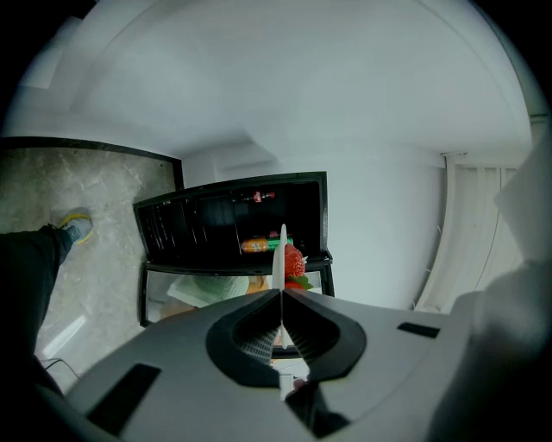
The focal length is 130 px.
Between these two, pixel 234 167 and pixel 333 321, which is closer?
pixel 333 321

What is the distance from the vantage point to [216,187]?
497mm

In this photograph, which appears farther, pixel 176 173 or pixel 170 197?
pixel 176 173

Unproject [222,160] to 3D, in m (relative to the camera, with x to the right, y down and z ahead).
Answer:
(-0.414, -0.466, 0.885)

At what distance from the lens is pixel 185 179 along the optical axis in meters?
0.94

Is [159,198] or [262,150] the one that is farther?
[262,150]

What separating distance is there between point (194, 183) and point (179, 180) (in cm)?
15.7

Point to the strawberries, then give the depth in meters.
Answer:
(295, 262), 0.147 meters

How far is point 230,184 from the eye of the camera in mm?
492

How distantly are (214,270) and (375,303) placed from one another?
1.63 meters

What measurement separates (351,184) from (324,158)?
0.932 feet

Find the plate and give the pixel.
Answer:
(282, 245)

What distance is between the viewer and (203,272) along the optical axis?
539 millimetres

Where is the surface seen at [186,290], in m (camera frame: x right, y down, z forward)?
(-0.483, 0.368, 0.567)

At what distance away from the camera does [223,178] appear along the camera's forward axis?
3.031ft

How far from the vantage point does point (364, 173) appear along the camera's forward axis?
0.87m

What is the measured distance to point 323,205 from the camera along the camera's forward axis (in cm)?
50.3

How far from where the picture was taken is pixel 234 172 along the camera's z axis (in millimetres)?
909

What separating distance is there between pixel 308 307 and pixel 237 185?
49.6 centimetres
